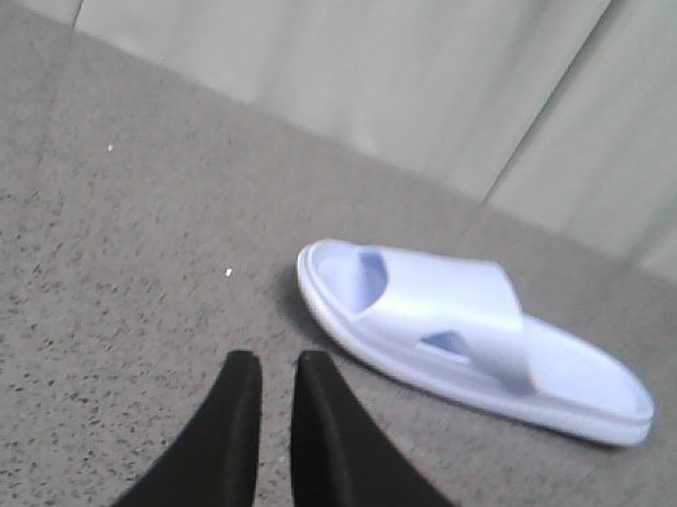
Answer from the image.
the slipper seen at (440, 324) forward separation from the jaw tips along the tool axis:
8 in
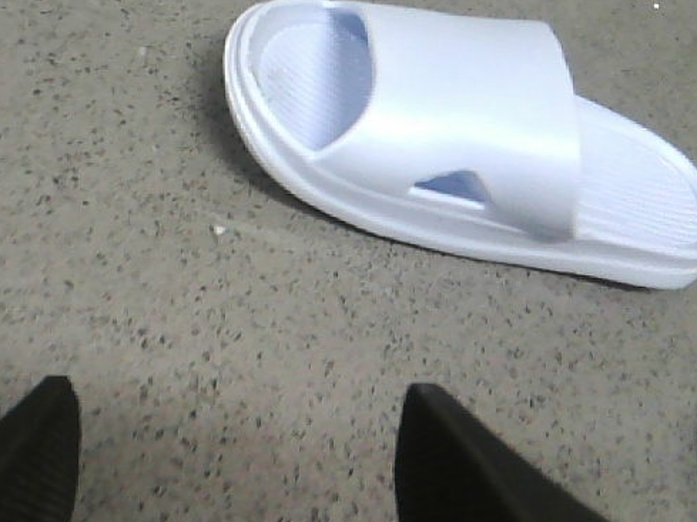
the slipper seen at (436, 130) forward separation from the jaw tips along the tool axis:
6 in
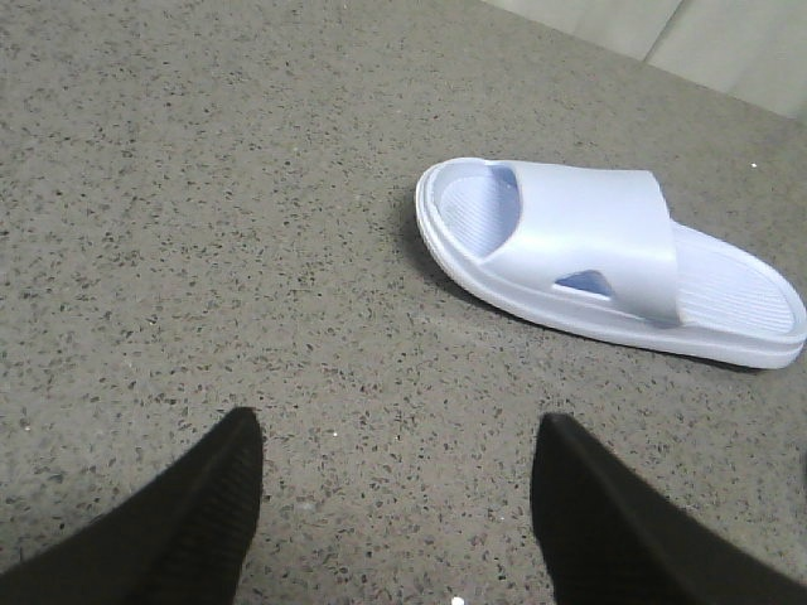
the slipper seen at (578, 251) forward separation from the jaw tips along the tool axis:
7 in
